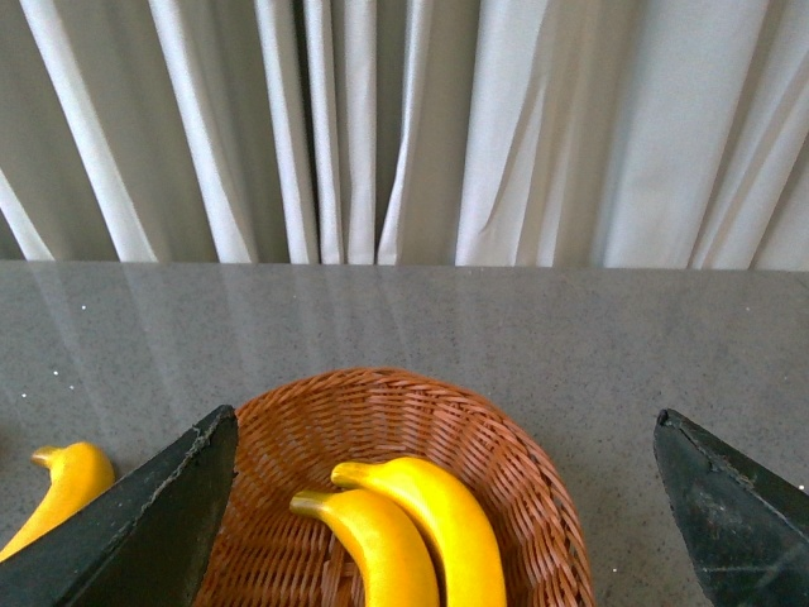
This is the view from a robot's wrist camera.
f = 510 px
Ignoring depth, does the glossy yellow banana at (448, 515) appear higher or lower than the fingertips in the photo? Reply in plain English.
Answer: In the photo, the glossy yellow banana at (448, 515) appears lower than the fingertips.
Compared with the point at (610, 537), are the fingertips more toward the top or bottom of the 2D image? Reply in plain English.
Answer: The fingertips are closer to the top edge than the point at (610, 537).
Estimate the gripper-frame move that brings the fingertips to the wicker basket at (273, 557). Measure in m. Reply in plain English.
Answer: To touch the wicker basket at (273, 557), the robot must shift its gripper 0.088 m to the left, 0.215 m down and 0.113 m forward.
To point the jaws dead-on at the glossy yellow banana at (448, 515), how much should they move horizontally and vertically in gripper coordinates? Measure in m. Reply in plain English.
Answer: To line the gripper up with the glossy yellow banana at (448, 515) in its own frame, it should move 0.016 m to the right and 0.172 m down.
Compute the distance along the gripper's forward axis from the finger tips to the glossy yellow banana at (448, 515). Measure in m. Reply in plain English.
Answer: The approach-axis offset between the TCP and the glossy yellow banana at (448, 515) is 0.111 m.
